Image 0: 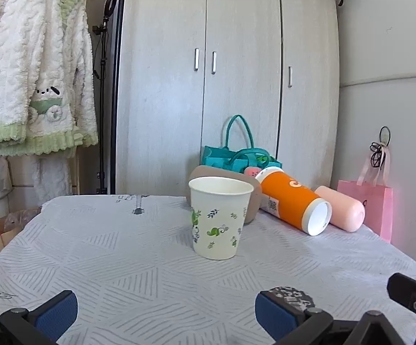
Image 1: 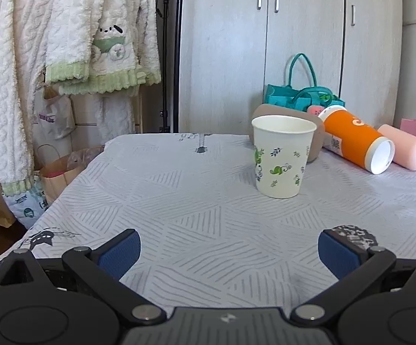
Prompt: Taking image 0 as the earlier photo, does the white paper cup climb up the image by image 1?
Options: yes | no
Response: yes

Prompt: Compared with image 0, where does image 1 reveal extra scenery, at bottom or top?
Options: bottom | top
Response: bottom

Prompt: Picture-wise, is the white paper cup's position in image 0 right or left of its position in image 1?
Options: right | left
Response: left

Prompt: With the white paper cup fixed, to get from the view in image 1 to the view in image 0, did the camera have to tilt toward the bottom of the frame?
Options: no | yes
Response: no

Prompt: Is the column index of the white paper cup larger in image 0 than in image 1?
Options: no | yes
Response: no

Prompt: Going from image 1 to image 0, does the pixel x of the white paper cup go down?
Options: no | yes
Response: yes

